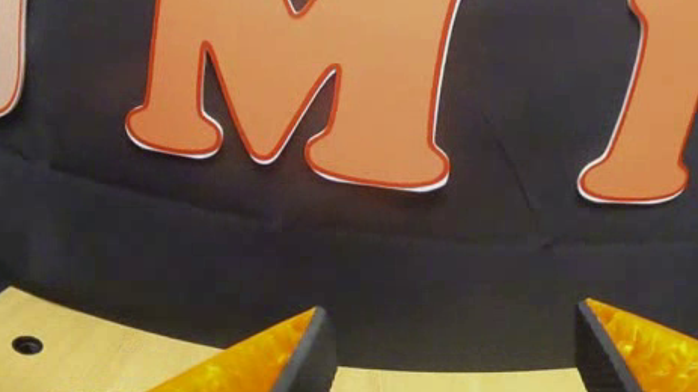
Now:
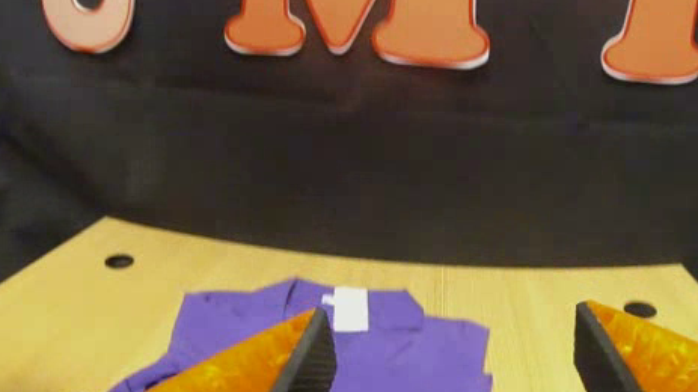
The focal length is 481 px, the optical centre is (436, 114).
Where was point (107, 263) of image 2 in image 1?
[15, 344]
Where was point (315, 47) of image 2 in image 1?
[234, 154]
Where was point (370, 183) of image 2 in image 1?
[295, 299]
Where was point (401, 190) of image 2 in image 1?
[331, 308]
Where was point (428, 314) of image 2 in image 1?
out of view
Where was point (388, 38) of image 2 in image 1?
[325, 152]
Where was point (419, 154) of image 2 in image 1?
[354, 275]
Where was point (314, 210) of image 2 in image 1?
[232, 318]
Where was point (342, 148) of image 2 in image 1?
[264, 263]
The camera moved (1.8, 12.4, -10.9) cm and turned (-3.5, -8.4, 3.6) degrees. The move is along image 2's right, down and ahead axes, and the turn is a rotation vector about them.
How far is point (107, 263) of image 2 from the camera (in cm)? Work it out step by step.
In image 1: (15, 344)
Lens distortion: too large to triangulate
Depth ≈ 61.8 cm
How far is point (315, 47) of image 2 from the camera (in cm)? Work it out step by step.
In image 1: (234, 154)
Lens distortion: too large to triangulate
Depth ≈ 61.1 cm
